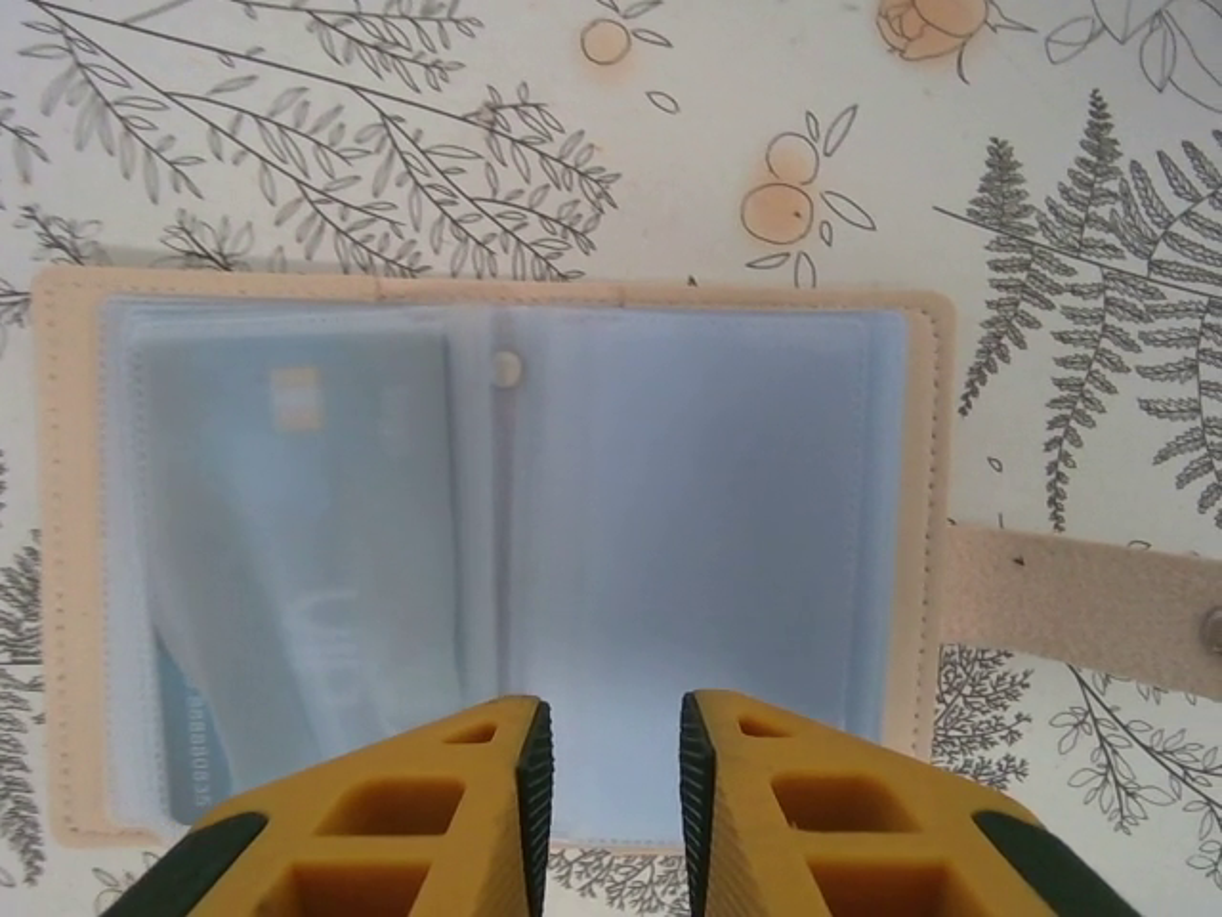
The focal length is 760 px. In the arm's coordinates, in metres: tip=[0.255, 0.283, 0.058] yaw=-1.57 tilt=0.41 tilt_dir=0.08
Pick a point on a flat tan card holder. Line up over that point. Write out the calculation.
Flat tan card holder: pixel (707, 574)
Spot straight below the gripper: (624, 630)
Error right in the image ~ 0.015 m
Error up in the image ~ 0.010 m
Image right, in the arm's axes = (cos(yaw), sin(yaw)) = (cos(-1.57), sin(-1.57)) = (0.001, -1.000)
Image up, in the arm's axes = (-sin(yaw), cos(yaw)) = (1.000, 0.001)
Move = error right * image right + error up * image up = 0.015 * (0.001, -1.000) + 0.010 * (1.000, 0.001) = (0.010, -0.015) m
Target = tip + move = (0.255, 0.283) + (0.010, -0.015) = (0.265, 0.268) m
Length of the move = sqrt(0.010**2 + (-0.015)**2) = 0.018 m
Lined up already (within 0.02 m)? 0.018 < 0.02, so yes
